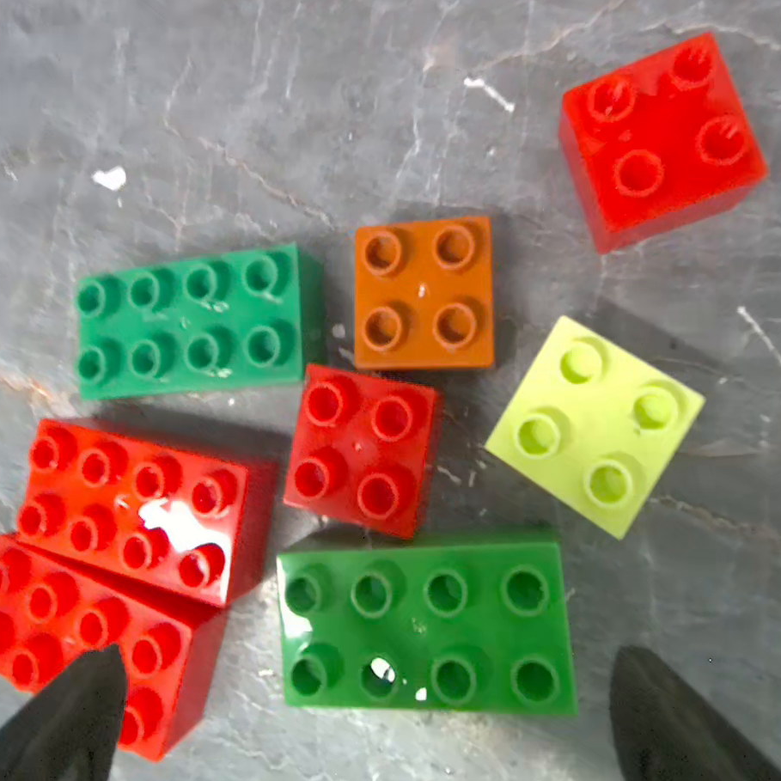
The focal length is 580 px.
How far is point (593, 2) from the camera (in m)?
0.146
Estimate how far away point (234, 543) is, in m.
0.141
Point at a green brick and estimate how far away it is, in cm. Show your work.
Position in the image: (426, 620)
Opposite edges: (283, 629), (567, 620)
Apparent size = √((567 - 283)² + (629 - 620)²) = 284 px
Physical size ≈ 6.2 cm
Depth = focal length × physical size / apparent size = 580 × 6.2 / 284 = 12.7 cm
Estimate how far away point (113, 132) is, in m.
0.182
